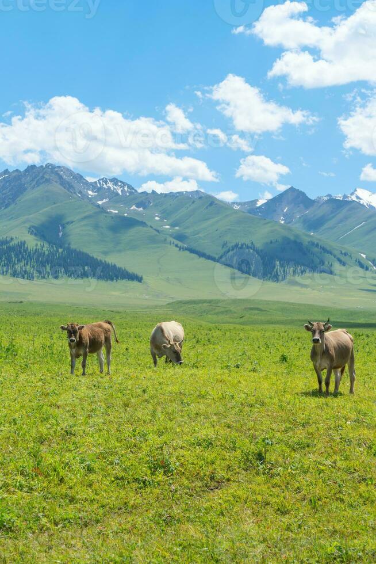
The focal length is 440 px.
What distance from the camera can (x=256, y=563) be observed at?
29.0 feet

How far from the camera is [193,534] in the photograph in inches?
383

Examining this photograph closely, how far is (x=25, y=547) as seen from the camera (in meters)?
9.16

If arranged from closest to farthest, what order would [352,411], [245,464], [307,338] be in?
[245,464] → [352,411] → [307,338]

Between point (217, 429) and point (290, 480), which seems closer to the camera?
point (290, 480)

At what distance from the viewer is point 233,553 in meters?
9.11

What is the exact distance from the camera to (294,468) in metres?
12.2

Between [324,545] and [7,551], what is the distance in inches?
257

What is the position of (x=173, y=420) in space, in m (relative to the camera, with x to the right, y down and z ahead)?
(-0.49, 4.78, 15.35)

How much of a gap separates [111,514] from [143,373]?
1329 centimetres

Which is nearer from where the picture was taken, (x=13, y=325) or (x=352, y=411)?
(x=352, y=411)

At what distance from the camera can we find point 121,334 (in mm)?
50875

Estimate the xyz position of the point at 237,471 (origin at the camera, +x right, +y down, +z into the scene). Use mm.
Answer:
(1379, 5236, 12320)

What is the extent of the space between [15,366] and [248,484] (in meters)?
18.2

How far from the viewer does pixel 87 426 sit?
48.2ft

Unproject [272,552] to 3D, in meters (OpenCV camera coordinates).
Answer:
(1.75, 5.60, 9.21)

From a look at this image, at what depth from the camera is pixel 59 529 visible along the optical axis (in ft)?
32.5

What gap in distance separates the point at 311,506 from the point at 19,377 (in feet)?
53.1

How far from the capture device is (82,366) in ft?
77.8

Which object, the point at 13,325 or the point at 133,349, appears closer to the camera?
the point at 133,349

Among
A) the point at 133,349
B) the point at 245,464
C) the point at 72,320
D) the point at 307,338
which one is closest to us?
the point at 245,464

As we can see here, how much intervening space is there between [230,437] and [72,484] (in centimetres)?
494

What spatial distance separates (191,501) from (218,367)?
17.3 meters
